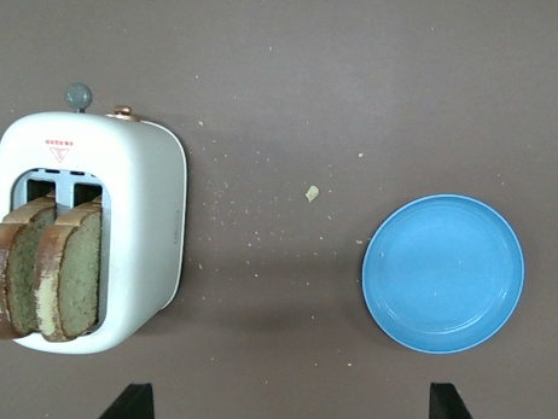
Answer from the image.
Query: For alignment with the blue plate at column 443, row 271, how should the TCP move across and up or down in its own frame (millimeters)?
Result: 160 mm to the right; 42 mm down
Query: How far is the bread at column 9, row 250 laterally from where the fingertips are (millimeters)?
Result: 229 mm to the left
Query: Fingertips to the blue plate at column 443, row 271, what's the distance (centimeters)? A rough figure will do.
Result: 45 cm
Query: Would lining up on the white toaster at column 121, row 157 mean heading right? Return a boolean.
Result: false
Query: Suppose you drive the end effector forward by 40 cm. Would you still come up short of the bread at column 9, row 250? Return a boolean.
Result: false
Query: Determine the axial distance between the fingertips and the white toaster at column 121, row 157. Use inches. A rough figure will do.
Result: 10 in
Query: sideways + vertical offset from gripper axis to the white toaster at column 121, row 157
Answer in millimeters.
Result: 166 mm to the left; 92 mm up
